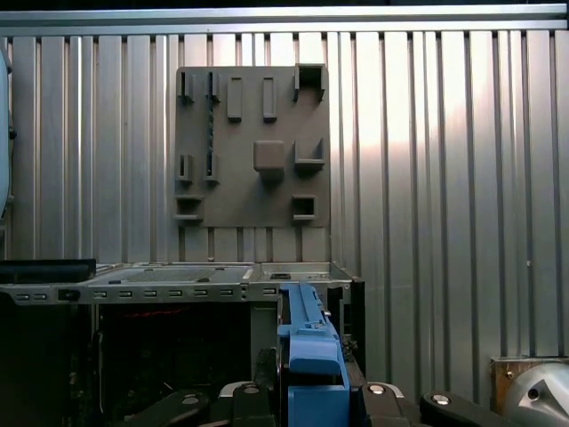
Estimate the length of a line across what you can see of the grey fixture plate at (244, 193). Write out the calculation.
True size ~ 21.4 cm
Edges: (252, 67), (252, 226)
Size in the image = 226 - 67 = 159 px
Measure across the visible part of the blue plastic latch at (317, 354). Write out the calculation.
True size ~ 1.9 cm
Edges: (289, 358), (341, 352)
Size in the image = sqrt((341 - 289)**2 + (358 - 352)**2) = 52 px
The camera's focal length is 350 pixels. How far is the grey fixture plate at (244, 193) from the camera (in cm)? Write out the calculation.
Depth = focal length * true size / size in the image = 350 * 21.4 / 159 = 47.1 cm
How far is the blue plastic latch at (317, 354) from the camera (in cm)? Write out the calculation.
Depth = focal length * true size / size in the image = 350 * 1.9 / 52 = 12.8 cm
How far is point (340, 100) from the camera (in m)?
0.481
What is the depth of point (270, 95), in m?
0.464
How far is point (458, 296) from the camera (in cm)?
47.4
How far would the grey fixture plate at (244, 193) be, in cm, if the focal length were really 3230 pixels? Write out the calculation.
Depth = focal length * true size / size in the image = 3230 * 21.4 / 159 = 434.7 cm
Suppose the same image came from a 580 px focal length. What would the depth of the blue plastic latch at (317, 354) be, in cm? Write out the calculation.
Depth = focal length * true size / size in the image = 580 * 1.9 / 52 = 21.2 cm
